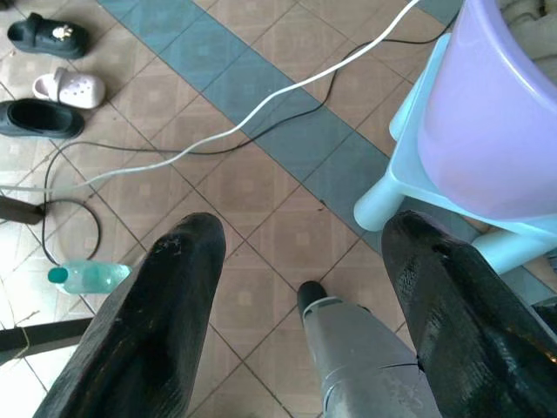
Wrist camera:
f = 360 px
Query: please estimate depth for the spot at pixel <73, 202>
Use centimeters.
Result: 87.2 cm
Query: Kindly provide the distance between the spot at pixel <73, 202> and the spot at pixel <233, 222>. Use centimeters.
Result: 41.5 cm
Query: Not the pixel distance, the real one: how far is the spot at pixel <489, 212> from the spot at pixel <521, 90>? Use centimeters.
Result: 23.1 cm
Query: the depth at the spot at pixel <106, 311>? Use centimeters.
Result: 6.4 cm
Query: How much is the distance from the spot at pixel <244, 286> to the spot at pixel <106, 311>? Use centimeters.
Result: 73.0 cm
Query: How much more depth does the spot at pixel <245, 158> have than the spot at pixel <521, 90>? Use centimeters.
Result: 61.5 cm
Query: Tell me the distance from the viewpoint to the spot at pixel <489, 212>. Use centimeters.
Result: 42.1 cm
